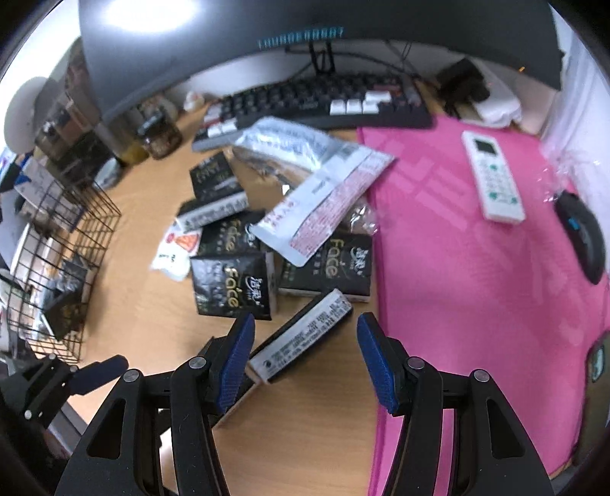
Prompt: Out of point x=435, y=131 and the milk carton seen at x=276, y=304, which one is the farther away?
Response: No milk carton in this image.

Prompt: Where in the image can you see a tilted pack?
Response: x=301, y=342

